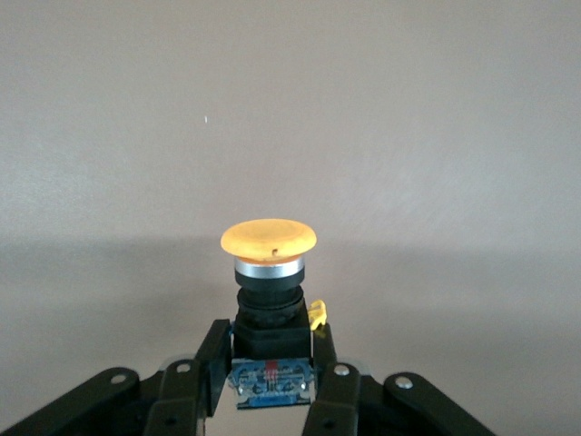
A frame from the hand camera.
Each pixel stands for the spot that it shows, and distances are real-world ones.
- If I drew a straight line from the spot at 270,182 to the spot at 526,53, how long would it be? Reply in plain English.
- That's roughly 258 millimeters.
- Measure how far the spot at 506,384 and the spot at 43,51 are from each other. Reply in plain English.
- 474 millimeters
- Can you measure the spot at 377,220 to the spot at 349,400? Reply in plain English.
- I get 215 millimeters.
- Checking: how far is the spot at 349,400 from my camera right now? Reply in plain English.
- That's 98 millimeters.
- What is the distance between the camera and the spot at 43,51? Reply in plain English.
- 268 millimeters or so.
